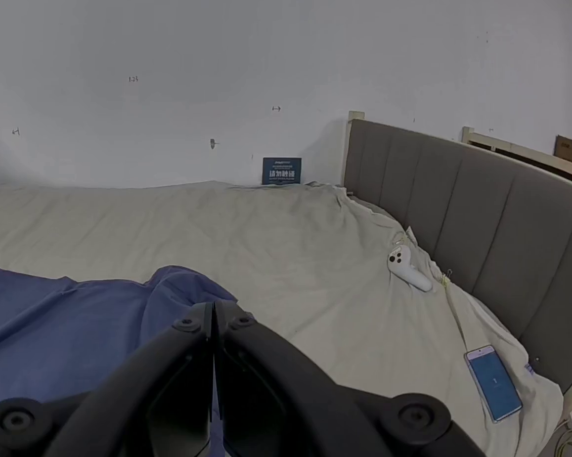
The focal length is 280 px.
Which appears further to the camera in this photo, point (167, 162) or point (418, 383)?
point (167, 162)

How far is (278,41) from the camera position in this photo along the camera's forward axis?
38.84 inches

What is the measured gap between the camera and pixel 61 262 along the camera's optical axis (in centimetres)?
50.4

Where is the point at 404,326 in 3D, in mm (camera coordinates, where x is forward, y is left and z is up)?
(492, -226, -185)

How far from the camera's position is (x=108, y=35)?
30.52 inches

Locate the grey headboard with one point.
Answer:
(487, 240)

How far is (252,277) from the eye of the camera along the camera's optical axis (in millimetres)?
588

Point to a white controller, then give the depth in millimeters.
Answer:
(408, 268), 605 millimeters

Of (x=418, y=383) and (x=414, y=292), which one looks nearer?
(x=418, y=383)

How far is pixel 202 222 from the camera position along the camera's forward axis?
2.621 ft

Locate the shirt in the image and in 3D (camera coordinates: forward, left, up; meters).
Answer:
[28,335], at (0.316, 0.409, -0.208)

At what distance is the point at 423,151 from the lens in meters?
0.702

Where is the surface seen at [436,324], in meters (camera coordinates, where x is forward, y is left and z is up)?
(0.493, -0.299, -0.191)

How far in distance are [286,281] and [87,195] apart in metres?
0.849

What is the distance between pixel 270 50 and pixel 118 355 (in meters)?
1.147

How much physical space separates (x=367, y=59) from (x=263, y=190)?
0.773m

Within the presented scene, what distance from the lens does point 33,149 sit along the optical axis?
0.875 metres

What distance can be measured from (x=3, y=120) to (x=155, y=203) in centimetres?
94.0

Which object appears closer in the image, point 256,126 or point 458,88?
point 256,126

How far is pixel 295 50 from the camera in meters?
1.020
